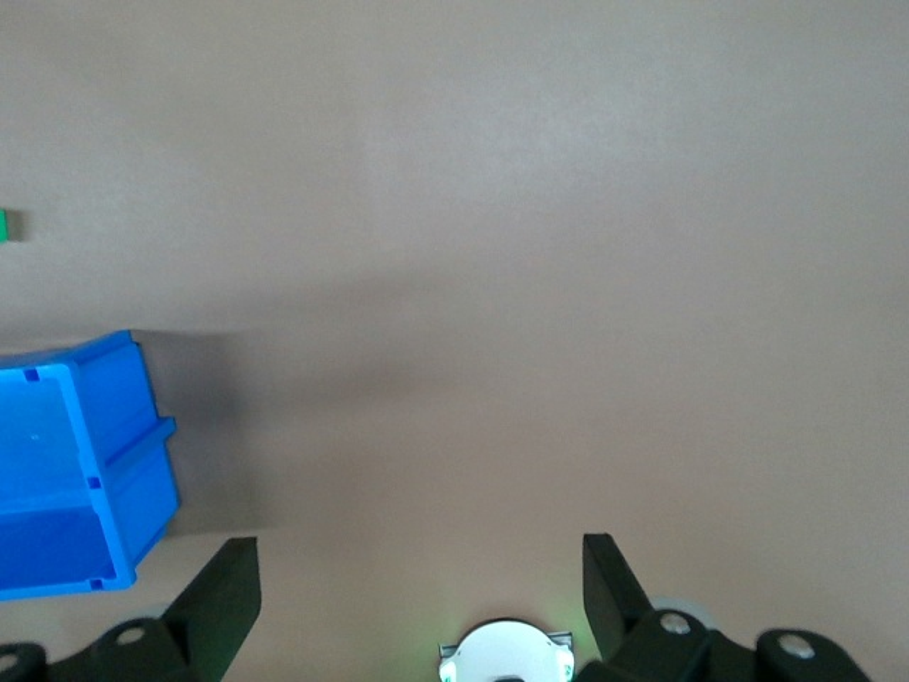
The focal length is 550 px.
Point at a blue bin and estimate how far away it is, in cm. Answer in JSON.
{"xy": [93, 489], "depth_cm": 55.5}
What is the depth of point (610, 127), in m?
0.597
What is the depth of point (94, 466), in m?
0.548
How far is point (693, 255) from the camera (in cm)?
63.4
